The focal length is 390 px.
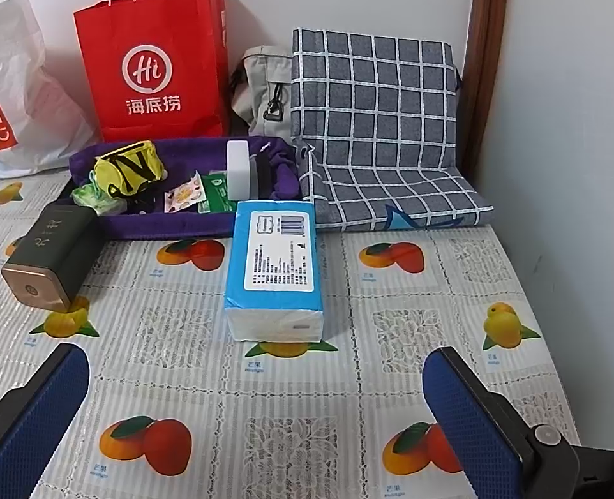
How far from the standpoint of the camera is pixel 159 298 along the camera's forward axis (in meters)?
0.416

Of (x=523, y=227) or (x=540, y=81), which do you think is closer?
(x=540, y=81)

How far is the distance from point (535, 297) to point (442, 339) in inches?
13.05

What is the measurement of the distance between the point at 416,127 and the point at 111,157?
461mm

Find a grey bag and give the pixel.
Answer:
(263, 88)

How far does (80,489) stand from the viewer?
0.246m

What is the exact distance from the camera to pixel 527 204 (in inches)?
24.44

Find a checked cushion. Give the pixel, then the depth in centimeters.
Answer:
[376, 107], 56.9 centimeters

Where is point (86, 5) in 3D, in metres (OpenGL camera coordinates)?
(-0.398, 0.459, -0.544)

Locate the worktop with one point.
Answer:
(286, 363)

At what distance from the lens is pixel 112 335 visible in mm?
370

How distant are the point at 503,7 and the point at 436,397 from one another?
760 mm

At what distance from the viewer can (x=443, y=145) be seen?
59.9cm

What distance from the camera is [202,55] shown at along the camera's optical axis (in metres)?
0.544

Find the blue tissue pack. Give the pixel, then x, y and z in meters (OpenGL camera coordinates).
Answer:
(274, 273), at (-0.031, -0.023, -0.374)

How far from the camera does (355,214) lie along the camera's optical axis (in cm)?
49.9

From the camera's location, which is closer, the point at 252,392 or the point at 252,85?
the point at 252,392

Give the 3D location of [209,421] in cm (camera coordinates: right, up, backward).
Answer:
(-8.2, -15.3, -31.6)

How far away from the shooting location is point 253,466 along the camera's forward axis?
0.291 metres

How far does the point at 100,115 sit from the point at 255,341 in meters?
0.500

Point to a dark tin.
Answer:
(54,258)

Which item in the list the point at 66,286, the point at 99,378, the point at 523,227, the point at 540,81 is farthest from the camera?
the point at 523,227
